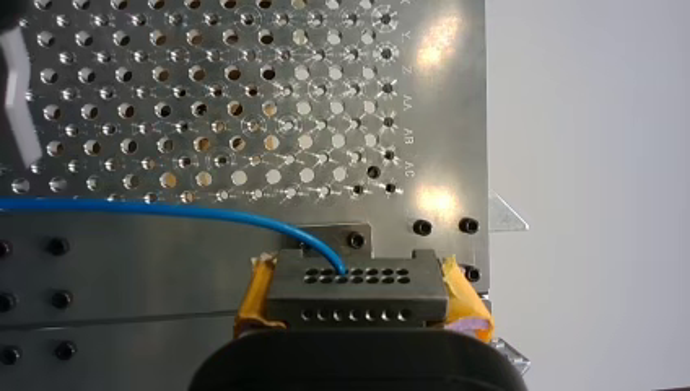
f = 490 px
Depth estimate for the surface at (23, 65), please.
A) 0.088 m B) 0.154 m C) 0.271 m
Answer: C) 0.271 m
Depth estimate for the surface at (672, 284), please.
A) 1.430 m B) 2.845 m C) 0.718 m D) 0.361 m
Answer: D) 0.361 m
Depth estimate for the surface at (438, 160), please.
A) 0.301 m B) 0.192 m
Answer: A) 0.301 m
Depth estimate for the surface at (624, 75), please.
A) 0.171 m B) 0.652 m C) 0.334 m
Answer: C) 0.334 m
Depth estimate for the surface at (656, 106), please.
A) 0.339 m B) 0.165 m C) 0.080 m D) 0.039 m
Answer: A) 0.339 m
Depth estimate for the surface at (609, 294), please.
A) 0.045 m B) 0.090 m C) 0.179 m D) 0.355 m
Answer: D) 0.355 m
